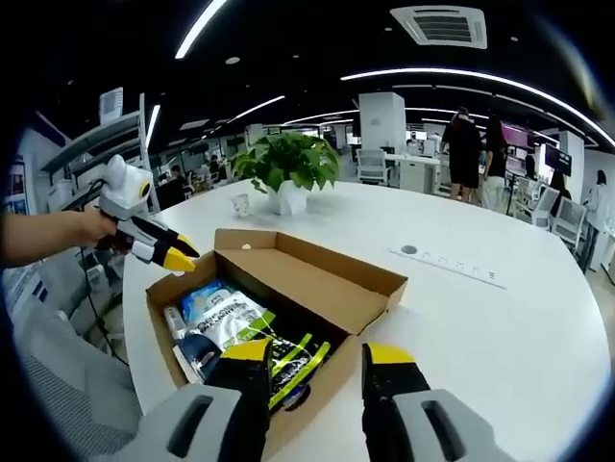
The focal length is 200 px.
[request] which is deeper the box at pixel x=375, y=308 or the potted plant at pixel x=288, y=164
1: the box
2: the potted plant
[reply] 2
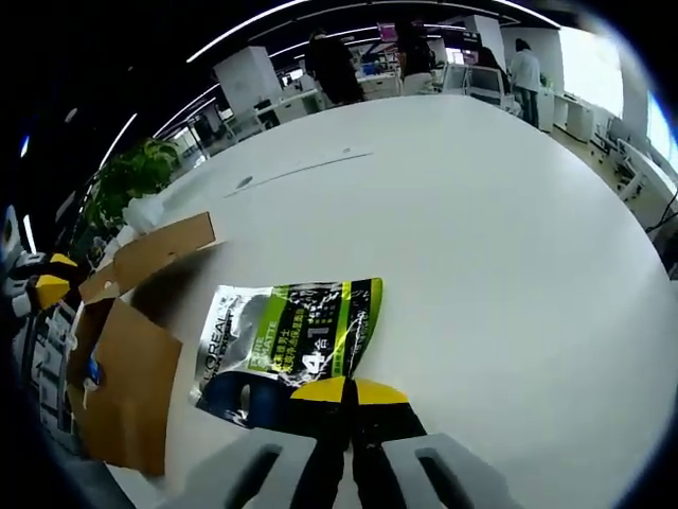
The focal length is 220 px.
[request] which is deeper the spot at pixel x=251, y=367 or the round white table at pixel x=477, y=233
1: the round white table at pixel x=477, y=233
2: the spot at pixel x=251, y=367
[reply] 1
